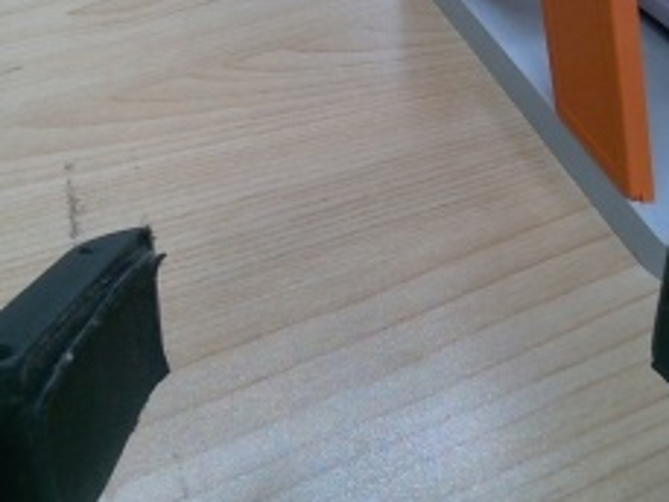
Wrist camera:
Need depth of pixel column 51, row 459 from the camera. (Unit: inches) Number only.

2.6

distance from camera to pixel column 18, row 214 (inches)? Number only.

7.4

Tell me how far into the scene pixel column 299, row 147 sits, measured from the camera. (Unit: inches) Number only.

7.8

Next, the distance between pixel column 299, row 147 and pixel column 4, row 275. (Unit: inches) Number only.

3.7

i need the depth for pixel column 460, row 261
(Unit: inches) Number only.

6.8

